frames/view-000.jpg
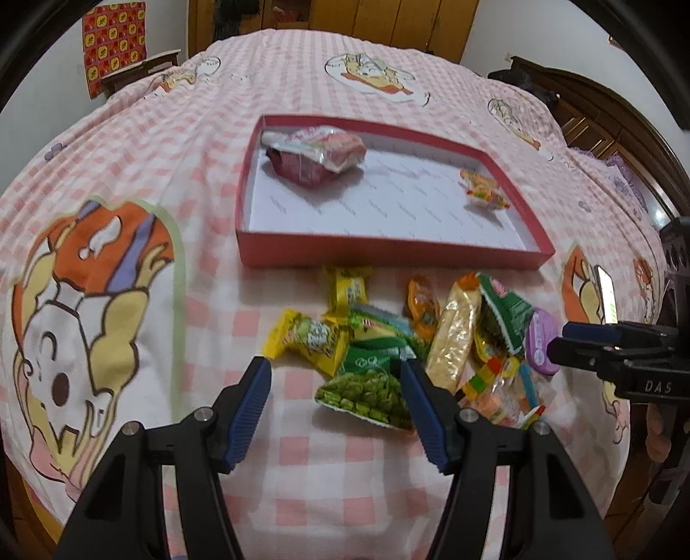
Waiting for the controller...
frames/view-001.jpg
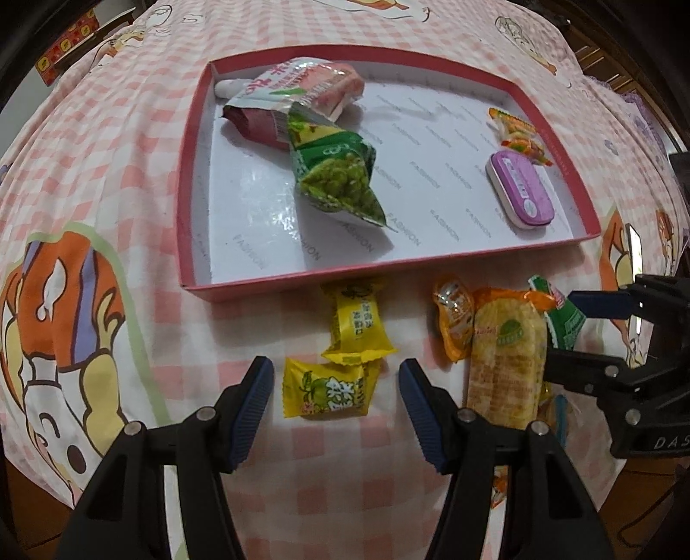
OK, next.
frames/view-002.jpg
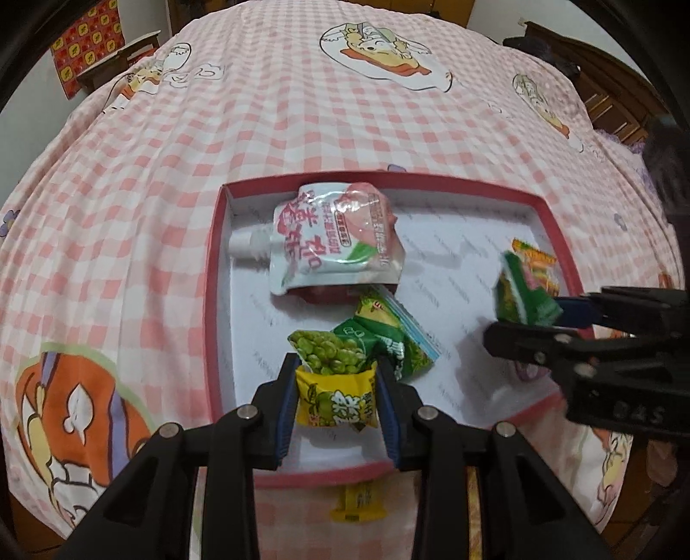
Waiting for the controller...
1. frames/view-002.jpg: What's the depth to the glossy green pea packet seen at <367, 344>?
4.7 inches.
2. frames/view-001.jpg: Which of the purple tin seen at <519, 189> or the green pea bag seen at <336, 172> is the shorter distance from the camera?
The green pea bag.
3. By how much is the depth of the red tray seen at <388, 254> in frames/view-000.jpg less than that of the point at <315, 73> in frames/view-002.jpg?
5.2 inches.
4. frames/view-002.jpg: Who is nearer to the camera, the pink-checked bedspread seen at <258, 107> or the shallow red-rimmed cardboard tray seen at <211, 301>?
The shallow red-rimmed cardboard tray.
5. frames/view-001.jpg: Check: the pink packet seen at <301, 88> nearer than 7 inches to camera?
Yes.
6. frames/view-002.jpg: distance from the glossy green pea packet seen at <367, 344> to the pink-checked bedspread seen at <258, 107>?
11.1 inches.
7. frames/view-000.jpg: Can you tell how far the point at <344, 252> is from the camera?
6.3 inches.
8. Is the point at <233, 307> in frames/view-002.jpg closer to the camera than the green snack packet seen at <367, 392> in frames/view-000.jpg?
No.
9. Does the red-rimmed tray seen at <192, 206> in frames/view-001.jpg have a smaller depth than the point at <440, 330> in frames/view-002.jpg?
Yes.
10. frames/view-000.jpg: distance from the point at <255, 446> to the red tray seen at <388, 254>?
5.4 inches.
